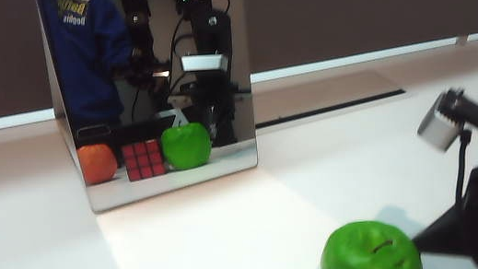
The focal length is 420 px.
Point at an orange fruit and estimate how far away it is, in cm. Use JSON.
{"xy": [98, 161], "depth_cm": 42.0}
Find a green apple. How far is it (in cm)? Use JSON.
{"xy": [368, 253], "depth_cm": 31.5}
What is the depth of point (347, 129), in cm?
60.5
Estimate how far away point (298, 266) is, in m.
0.39
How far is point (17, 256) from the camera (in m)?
0.38
